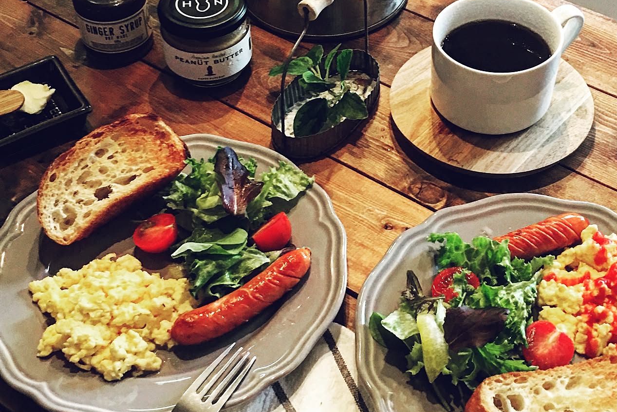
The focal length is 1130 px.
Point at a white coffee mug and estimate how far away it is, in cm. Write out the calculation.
Position in the image: (499, 88)
Opposite edges: (449, 120), (559, 6)
Apparent size = sqrt((559 - 449)^2 + (120 - 6)^2) = 158 px
Physical size: about 11.5 cm
Depth = focal length * physical size / apparent size = 1130 * 11.5 / 158 = 82.2 cm
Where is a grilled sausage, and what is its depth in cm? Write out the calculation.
Position in the image: (243, 300)
Opposite edges: (176, 340), (310, 258)
Apparent size = sqrt((310 - 176)^2 + (340 - 258)^2) = 157 px
Physical size: about 9.9 cm
Depth = focal length * physical size / apparent size = 1130 * 9.9 / 157 = 71.3 cm
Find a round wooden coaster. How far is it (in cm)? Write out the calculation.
Position in the image: (491, 147)
Opposite edges: (393, 116), (586, 134)
Apparent size = sqrt((586 - 393)^2 + (134 - 116)^2) = 194 px
Physical size: about 14.4 cm
Depth = focal length * physical size / apparent size = 1130 * 14.4 / 194 = 83.9 cm
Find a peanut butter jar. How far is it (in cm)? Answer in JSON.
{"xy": [205, 31], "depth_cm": 82.7}
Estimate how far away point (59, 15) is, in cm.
95.5
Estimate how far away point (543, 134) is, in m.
0.837
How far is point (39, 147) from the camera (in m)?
0.829
